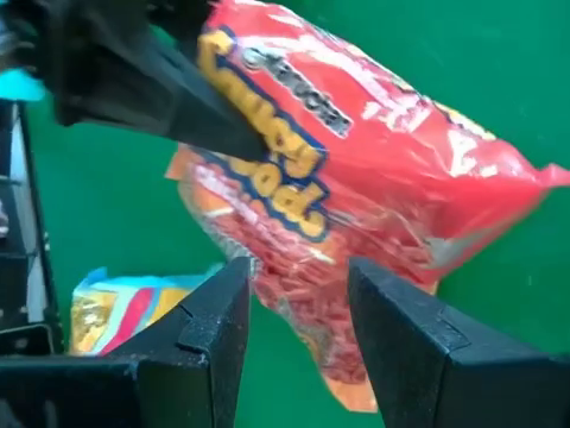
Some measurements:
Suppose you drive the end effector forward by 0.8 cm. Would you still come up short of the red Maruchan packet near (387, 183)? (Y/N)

Y

